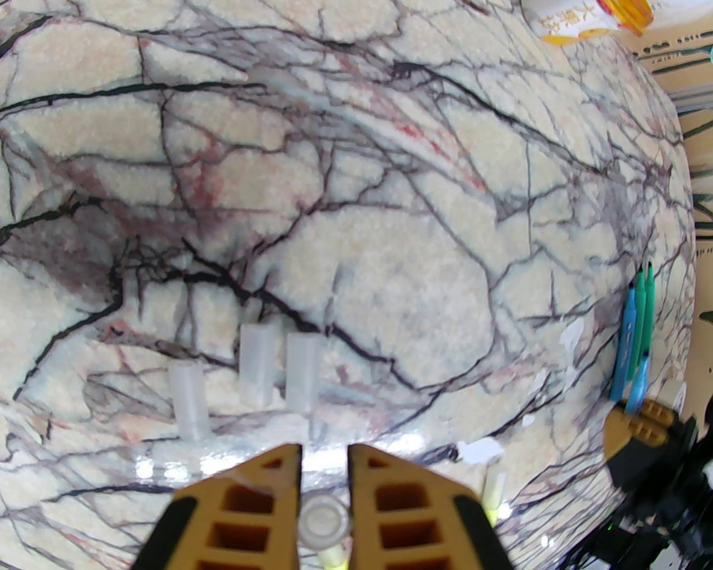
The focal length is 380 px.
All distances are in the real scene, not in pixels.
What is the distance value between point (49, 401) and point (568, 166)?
0.364 metres

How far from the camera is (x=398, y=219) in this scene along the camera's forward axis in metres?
0.182

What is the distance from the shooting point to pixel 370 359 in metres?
0.181

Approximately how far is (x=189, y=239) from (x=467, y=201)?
0.147 m

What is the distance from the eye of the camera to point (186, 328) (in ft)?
0.504

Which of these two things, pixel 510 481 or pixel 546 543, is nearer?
pixel 510 481

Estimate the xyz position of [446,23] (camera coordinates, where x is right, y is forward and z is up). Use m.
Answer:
(0.081, 0.191, 0.164)

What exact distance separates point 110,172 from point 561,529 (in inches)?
20.45

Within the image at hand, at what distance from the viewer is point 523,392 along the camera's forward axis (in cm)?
21.8

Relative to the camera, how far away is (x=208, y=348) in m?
0.157

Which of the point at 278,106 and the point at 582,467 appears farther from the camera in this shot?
the point at 582,467

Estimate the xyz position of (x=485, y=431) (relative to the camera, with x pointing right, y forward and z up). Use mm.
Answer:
(106, 209, -103)

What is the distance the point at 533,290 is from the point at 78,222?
0.858 feet

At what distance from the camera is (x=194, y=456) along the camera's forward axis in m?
0.156

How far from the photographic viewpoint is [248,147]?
159 millimetres

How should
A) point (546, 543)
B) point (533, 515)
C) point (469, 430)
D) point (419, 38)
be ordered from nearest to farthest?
point (419, 38)
point (469, 430)
point (533, 515)
point (546, 543)

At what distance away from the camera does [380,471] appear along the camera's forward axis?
7.2 centimetres
